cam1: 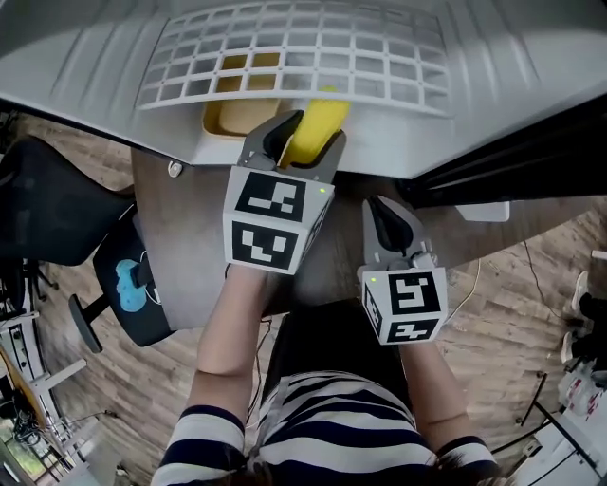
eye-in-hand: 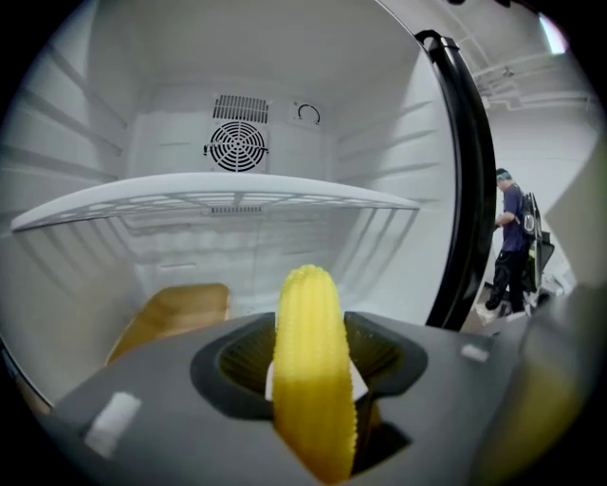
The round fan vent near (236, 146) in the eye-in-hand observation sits 0.183 meters from the camera.
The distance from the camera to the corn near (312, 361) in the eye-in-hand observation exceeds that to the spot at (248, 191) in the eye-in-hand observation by 0.025 meters.
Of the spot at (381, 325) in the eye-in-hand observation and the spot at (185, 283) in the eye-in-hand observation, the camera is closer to the spot at (381, 325) in the eye-in-hand observation.
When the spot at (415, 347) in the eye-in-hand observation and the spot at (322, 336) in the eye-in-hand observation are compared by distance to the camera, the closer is the spot at (415, 347) in the eye-in-hand observation.
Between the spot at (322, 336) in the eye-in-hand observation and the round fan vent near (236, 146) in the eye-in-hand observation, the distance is 0.264 meters.
